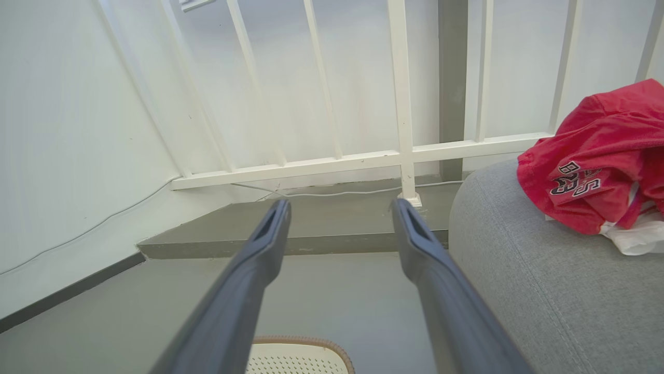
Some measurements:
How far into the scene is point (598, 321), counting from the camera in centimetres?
20.3
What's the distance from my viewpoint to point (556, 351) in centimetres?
21.3
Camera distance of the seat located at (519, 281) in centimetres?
27.9
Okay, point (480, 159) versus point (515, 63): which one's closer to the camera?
point (515, 63)
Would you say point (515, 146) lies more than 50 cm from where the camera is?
yep
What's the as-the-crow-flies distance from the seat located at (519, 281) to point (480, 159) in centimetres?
75.9
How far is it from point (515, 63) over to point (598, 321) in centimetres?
87.5
